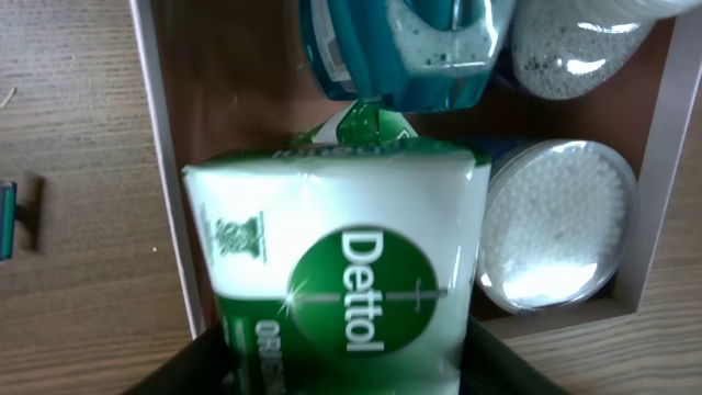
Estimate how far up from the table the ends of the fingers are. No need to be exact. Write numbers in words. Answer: One hundred twenty-four millimetres.
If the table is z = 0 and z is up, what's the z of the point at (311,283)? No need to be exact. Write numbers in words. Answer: One hundred forty-six millimetres.
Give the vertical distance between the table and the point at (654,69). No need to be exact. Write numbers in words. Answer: Eighty-two millimetres.
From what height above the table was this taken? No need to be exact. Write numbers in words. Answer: Two hundred four millimetres.
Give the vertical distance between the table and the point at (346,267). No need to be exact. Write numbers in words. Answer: One hundred forty-seven millimetres.
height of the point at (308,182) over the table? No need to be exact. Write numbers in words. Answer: One hundred forty-six millimetres.
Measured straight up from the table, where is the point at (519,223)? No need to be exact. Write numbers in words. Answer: Eighty-three millimetres.
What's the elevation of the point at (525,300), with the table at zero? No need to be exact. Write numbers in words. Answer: Eighty-one millimetres.
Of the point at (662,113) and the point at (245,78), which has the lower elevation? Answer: The point at (245,78).
